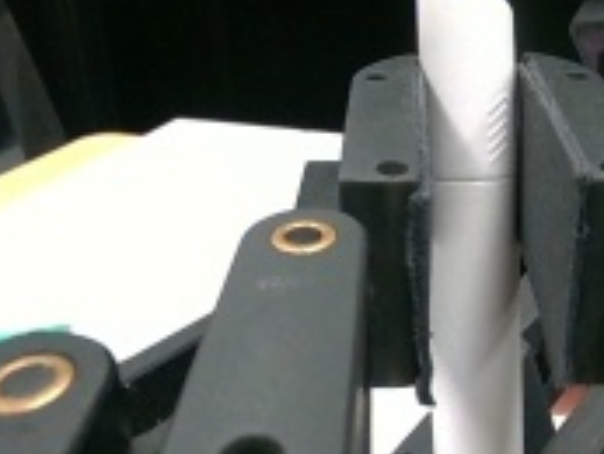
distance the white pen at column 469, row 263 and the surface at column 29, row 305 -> 35.1 cm
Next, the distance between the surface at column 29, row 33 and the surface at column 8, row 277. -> 116.6 cm
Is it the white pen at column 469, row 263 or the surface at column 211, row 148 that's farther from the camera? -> the surface at column 211, row 148
